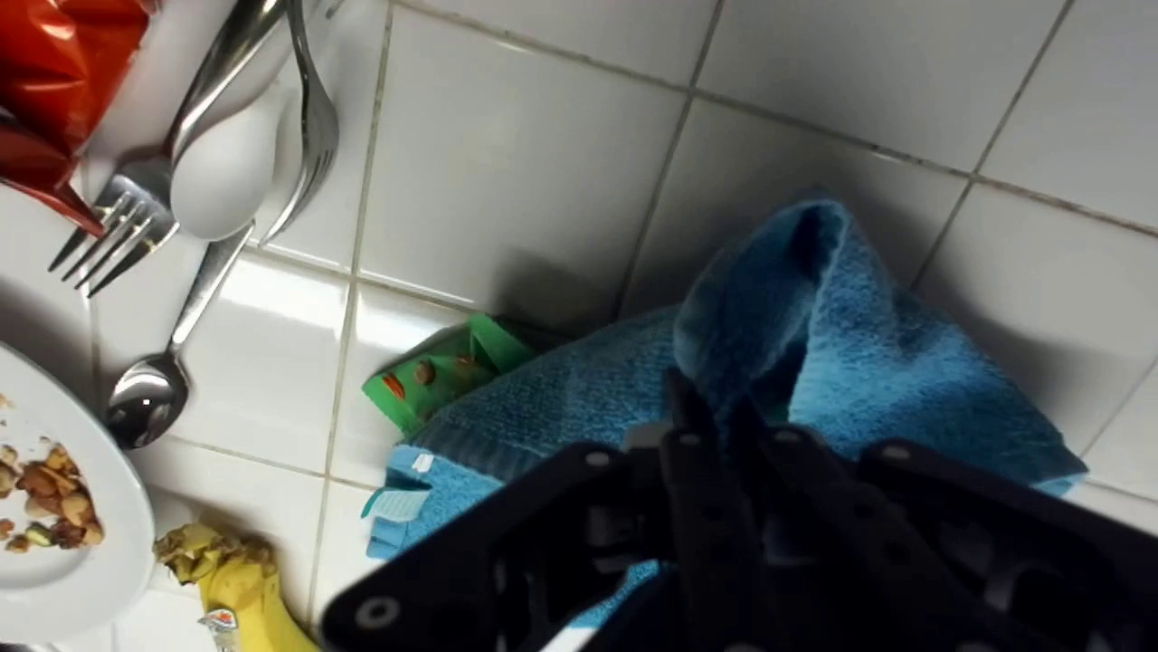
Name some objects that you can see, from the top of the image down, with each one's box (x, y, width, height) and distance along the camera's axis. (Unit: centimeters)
metal fork: [260, 0, 79, 246], 23.7 cm
metal fork: [49, 0, 236, 297], 26.7 cm
red shiny bag: [0, 0, 157, 233], 23.1 cm
white plastic spoon: [170, 82, 117, 159], 25.8 cm
metal spoon: [105, 221, 149, 228], 30.0 cm
green snack packet: [362, 313, 173, 128], 27.7 cm
white plate: [0, 343, 155, 300], 35.6 cm
yellow banana: [155, 523, 164, 129], 33.5 cm

